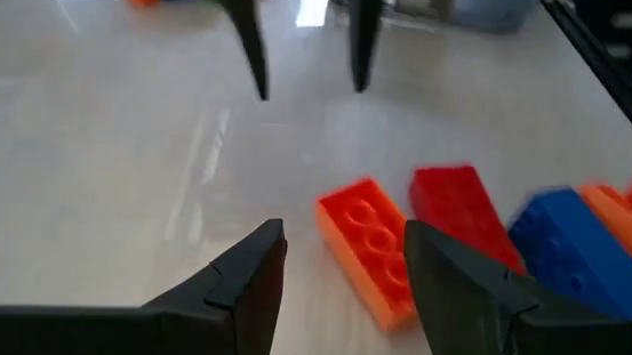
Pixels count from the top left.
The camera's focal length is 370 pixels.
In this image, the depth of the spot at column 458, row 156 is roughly 225 mm.
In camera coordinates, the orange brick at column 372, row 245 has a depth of 160 mm.
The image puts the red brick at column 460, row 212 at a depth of 173 mm.
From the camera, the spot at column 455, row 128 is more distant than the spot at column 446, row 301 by 162 mm.
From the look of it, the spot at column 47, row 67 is 277 mm from the camera.
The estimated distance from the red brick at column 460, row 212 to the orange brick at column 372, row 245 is 46 mm.
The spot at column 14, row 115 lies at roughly 240 mm from the camera.
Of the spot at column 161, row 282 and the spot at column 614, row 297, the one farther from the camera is the spot at column 161, row 282.
